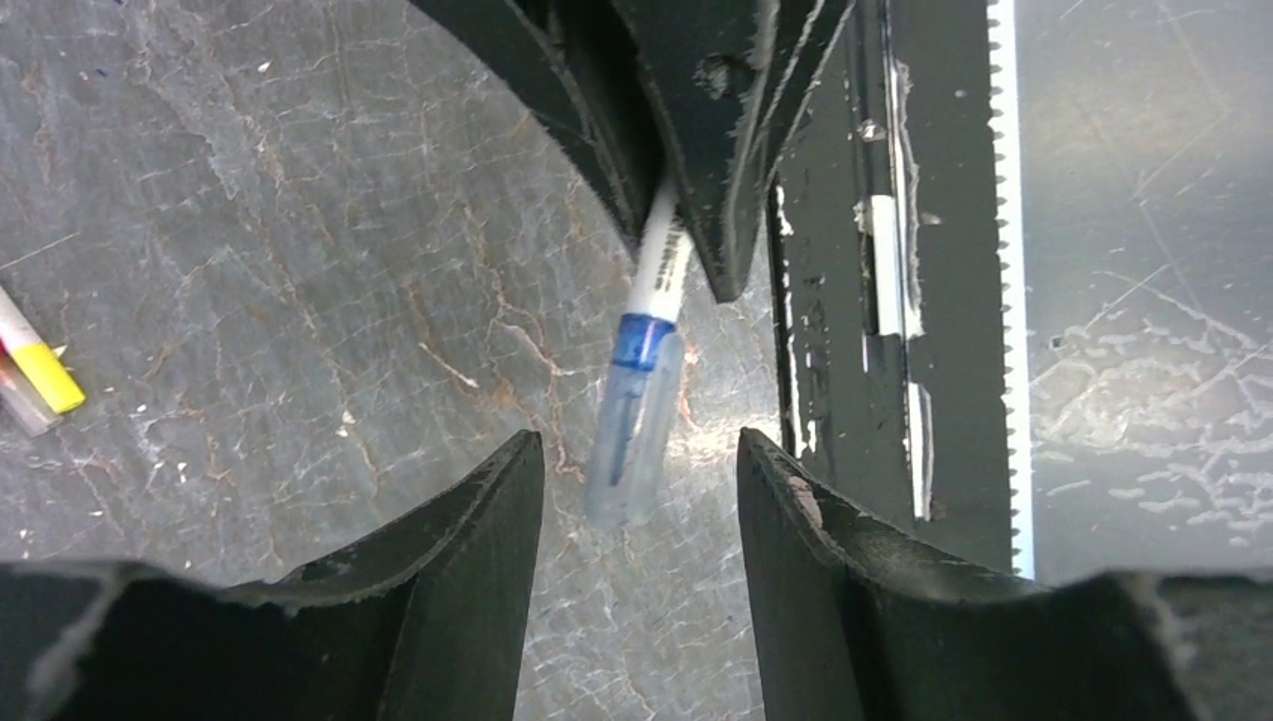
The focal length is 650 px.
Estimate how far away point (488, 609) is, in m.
0.093
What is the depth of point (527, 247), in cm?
30.7
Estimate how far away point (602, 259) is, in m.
0.311
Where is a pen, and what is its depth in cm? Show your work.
Pixel: (643, 382)
Opposite edges: (612, 527), (679, 220)
Size in the image = sqrt((679 - 612)^2 + (527 - 220)^2) = 314 px
True size: about 6.3 cm
Depth = focal length * true size / size in the image = 650 * 6.3 / 314 = 13.0 cm
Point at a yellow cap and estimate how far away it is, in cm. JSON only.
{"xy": [33, 356], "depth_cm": 28.0}
